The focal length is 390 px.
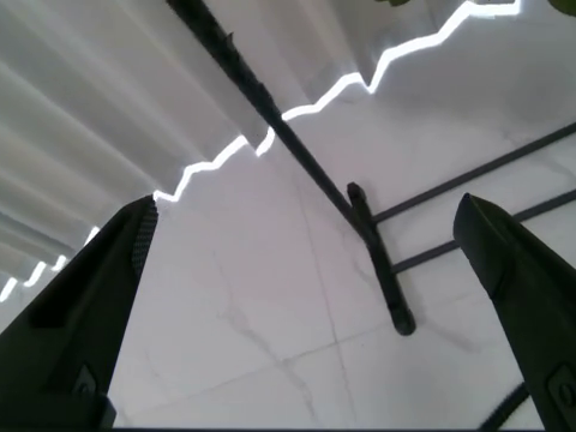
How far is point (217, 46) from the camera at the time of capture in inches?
18.82

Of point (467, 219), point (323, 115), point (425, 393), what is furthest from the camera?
point (323, 115)

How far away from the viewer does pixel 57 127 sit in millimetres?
1168

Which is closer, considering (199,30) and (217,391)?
(199,30)

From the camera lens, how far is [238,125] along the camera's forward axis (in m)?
1.271

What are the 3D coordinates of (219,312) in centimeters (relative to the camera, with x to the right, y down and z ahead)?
(-18.6, 25.9, 103.5)

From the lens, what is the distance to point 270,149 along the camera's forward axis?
4.155 feet

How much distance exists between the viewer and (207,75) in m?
1.132

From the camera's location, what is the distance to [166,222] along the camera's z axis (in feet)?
4.396

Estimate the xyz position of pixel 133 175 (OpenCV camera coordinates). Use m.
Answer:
(-0.551, -0.144, 1.362)

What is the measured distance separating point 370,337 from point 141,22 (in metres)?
0.963

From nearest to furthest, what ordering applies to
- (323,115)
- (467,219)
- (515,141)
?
(467,219) → (515,141) → (323,115)

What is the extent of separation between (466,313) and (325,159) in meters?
0.564

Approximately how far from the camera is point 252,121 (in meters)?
1.273

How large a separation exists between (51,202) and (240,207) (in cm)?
72.7

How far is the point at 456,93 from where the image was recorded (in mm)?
1013

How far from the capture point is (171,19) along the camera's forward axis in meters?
1.007

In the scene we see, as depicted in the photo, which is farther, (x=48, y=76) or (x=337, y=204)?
(x=48, y=76)

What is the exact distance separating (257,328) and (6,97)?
96.2cm

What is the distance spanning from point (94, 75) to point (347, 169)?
0.768m

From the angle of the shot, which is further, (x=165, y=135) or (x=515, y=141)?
(x=165, y=135)

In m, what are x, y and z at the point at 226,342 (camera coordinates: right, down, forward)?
(-0.157, 0.320, 0.975)

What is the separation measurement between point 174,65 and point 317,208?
1.900ft
